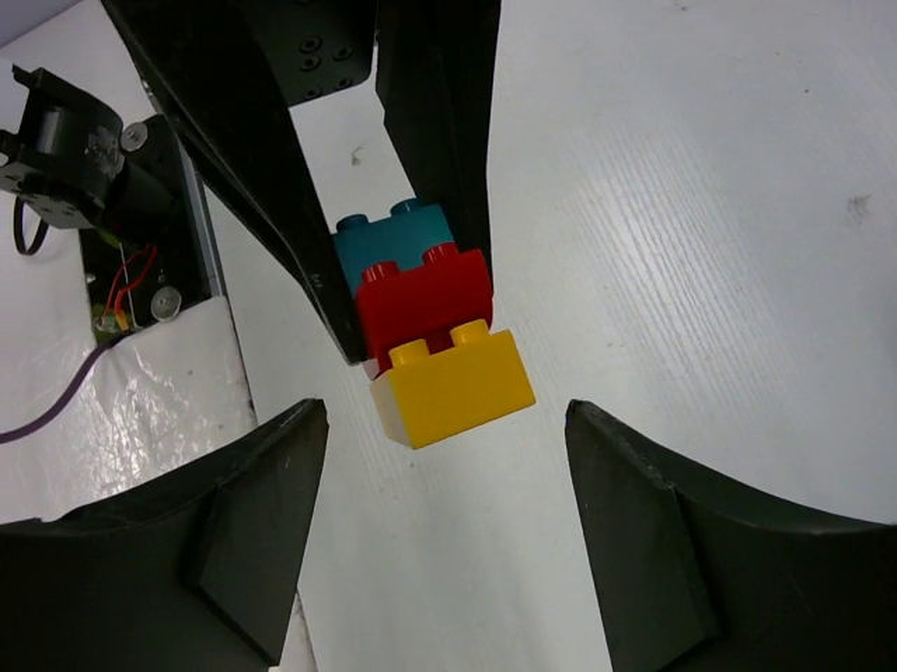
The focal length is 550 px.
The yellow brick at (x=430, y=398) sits 25 millimetres from the gripper's fingertips.
